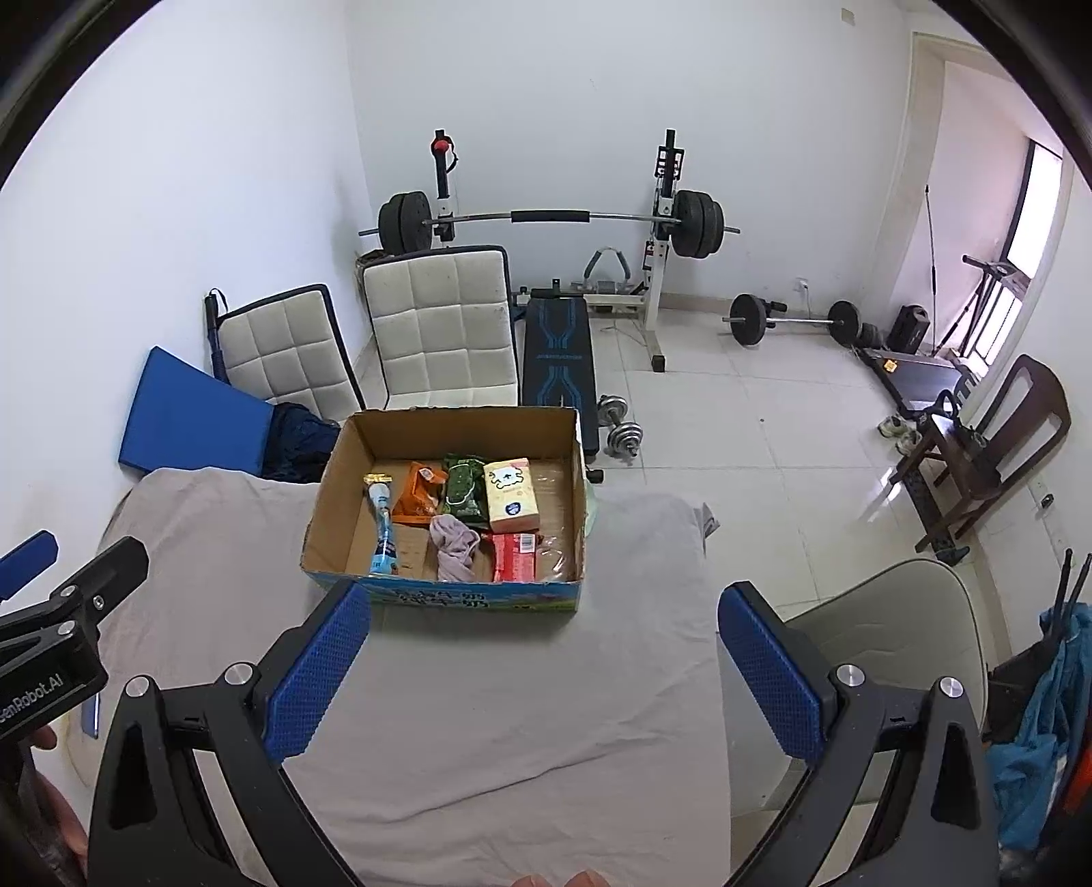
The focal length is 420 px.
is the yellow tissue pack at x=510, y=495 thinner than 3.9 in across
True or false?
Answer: true
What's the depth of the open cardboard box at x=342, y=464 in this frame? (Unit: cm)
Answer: Depth: 53.7 cm.
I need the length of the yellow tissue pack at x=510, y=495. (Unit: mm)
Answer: It comes to about 99 mm.
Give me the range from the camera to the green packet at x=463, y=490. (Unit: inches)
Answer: The green packet at x=463, y=490 sits about 21.9 in away.
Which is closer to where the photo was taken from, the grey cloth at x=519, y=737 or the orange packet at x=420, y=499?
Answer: That's the grey cloth.
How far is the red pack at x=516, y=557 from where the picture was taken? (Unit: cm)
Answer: Looks like 50.8 cm.
